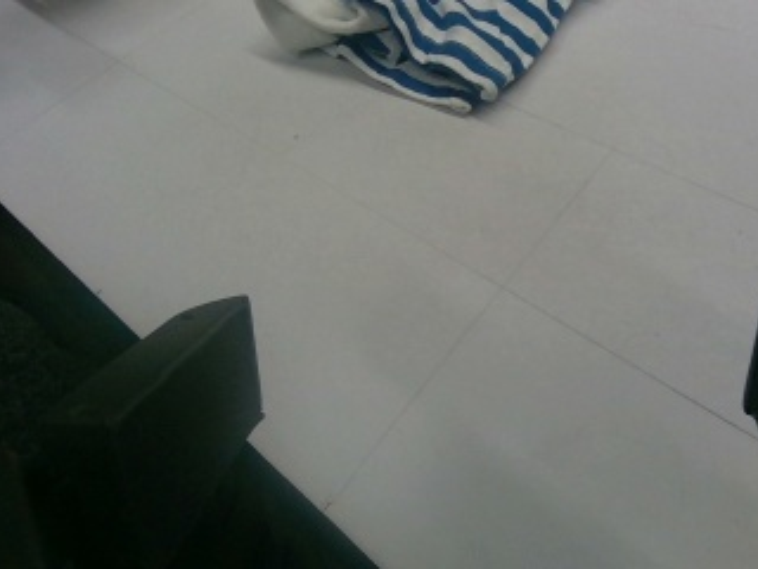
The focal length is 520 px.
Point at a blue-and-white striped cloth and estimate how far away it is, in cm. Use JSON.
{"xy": [460, 46], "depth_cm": 26.1}
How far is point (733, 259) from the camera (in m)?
0.21
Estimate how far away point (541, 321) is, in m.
0.21
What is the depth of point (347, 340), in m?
0.21
